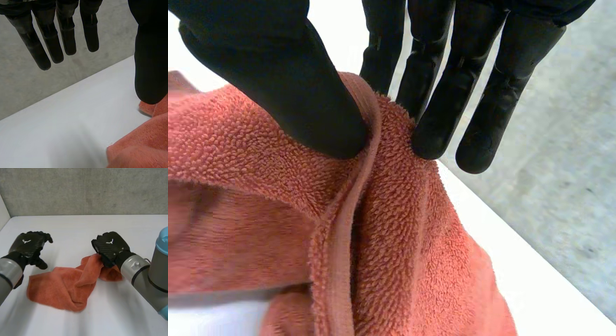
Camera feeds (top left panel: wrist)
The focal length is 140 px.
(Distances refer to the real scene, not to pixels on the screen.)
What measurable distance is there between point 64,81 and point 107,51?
11.89 inches

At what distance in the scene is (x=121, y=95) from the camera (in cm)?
45.7

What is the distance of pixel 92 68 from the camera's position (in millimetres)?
781

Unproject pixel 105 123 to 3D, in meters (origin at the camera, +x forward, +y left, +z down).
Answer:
(0.359, -0.056, 0.105)

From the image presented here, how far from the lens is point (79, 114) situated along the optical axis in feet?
1.458

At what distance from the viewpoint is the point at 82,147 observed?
31.5 centimetres

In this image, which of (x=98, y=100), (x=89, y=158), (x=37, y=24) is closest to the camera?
(x=89, y=158)

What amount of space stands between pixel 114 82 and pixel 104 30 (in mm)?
343

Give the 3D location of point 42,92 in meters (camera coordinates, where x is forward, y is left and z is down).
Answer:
(0.705, 0.211, 0.044)

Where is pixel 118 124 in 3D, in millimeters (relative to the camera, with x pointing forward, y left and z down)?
(337, -87, 102)

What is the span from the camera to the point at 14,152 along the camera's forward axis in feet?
1.254

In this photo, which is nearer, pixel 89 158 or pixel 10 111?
pixel 89 158

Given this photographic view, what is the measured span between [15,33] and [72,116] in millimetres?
451

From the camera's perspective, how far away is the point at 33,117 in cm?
54.5

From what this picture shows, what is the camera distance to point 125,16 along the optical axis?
79.5cm

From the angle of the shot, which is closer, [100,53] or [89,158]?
[89,158]

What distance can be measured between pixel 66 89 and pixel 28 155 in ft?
1.291

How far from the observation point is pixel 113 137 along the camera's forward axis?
1.000ft

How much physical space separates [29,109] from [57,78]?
0.663 feet

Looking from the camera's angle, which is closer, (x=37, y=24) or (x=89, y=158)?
(x=89, y=158)

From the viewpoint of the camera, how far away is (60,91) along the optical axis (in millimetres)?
719

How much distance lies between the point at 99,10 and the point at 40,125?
63.8cm

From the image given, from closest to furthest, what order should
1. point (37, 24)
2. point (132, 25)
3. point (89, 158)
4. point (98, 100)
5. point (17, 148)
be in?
point (89, 158), point (17, 148), point (98, 100), point (37, 24), point (132, 25)
